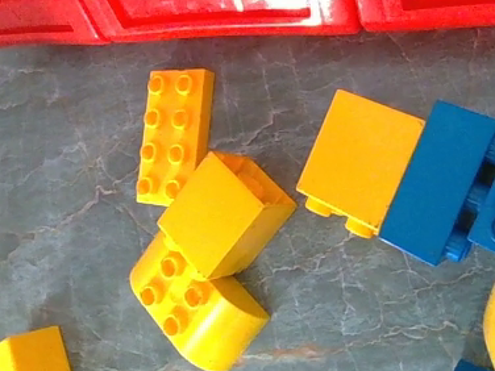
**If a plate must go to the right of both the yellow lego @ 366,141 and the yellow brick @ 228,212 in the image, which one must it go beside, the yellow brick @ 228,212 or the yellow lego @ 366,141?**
the yellow lego

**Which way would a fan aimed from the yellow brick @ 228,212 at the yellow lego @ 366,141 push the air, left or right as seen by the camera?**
right

